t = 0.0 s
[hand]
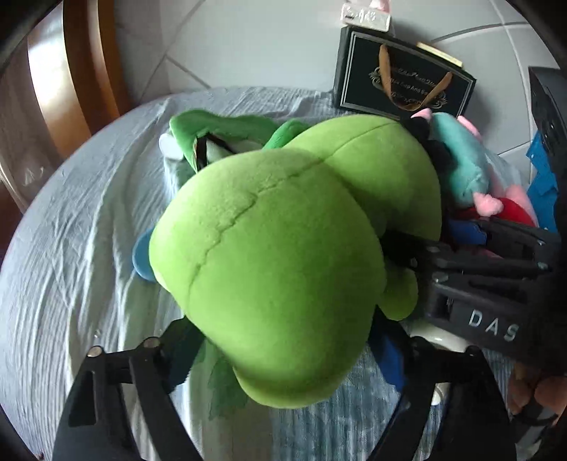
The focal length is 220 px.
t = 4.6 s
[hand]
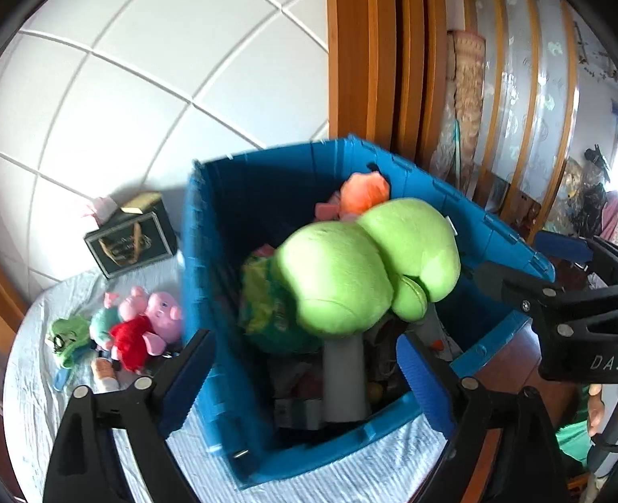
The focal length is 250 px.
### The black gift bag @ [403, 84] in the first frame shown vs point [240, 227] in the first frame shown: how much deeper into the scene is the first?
It's 19.1 cm farther away.

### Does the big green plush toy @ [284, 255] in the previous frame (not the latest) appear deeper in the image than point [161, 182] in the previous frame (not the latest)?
No

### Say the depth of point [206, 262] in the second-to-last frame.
Close to 7.1 cm.

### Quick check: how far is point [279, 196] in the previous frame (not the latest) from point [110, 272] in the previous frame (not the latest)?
~18.5 cm

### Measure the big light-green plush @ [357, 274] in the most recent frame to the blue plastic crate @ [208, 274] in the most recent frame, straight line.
roughly 15.6 cm

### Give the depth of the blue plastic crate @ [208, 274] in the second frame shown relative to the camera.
That's 25.4 cm.

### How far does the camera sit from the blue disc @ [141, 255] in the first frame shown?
The depth is 16.0 cm.

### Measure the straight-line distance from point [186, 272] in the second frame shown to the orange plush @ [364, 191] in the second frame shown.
~35.6 cm

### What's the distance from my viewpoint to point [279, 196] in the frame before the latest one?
It's roughly 7.4 cm from the lens.

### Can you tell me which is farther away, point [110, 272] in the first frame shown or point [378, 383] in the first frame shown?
Point [110, 272] in the first frame shown, it's more distant.

